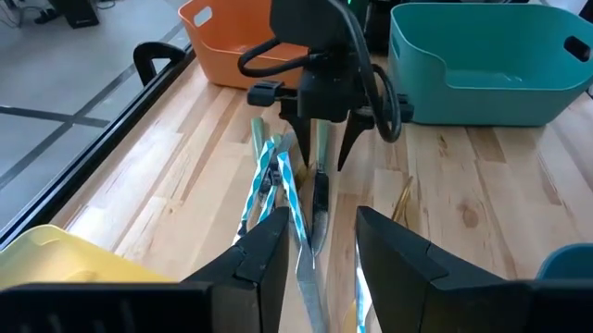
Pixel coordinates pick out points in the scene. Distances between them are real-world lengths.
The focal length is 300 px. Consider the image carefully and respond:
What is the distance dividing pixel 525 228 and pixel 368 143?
21.1 cm

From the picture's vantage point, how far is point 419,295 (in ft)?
0.208

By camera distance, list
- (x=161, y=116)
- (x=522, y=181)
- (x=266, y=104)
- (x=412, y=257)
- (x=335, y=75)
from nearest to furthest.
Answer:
(x=412, y=257) < (x=335, y=75) < (x=266, y=104) < (x=522, y=181) < (x=161, y=116)

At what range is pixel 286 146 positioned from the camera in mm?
418

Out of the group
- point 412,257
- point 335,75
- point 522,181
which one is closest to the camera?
point 412,257

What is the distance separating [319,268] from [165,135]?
11.95 inches

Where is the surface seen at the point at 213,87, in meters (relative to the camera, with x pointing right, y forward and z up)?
(-0.152, 0.536, 0.146)

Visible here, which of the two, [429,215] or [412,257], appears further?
[429,215]

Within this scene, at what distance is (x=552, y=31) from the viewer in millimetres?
475

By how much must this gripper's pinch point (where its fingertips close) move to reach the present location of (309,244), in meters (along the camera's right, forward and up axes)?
(0.002, 0.213, -0.062)

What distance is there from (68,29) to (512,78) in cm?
372.9

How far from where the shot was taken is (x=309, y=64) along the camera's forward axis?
30.0 centimetres

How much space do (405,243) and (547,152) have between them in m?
0.476

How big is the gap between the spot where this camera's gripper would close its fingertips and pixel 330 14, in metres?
0.184

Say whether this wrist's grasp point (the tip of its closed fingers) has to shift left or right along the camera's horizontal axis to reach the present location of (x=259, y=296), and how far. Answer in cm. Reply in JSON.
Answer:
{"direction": "left", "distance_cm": 1.8}

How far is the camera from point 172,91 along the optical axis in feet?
1.734

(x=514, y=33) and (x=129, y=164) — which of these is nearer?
(x=129, y=164)

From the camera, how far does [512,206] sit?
0.356m

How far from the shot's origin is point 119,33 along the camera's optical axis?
2.817 meters

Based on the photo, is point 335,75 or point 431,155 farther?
point 431,155

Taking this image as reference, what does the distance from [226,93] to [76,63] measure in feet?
8.694

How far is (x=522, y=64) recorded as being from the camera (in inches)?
20.51

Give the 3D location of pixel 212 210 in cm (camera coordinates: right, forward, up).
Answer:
(-10.1, 35.5, -4.9)

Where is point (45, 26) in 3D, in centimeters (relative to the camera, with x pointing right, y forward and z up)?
(-248.5, 292.3, 140.5)

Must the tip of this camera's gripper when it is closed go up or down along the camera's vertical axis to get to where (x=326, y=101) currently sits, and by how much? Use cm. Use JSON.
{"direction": "up", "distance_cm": 8.1}

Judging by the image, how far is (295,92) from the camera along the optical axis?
353 mm

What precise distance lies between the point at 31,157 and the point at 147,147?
5.817 feet
